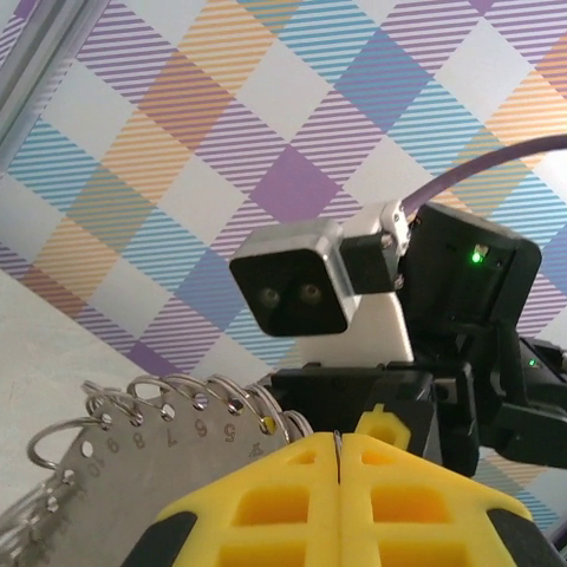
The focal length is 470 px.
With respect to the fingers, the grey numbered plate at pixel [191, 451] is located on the left.
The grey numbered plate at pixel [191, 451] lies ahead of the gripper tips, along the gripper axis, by 6.6 cm.
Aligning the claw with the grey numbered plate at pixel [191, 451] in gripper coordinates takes 5.7 cm left and 6.5 cm down.
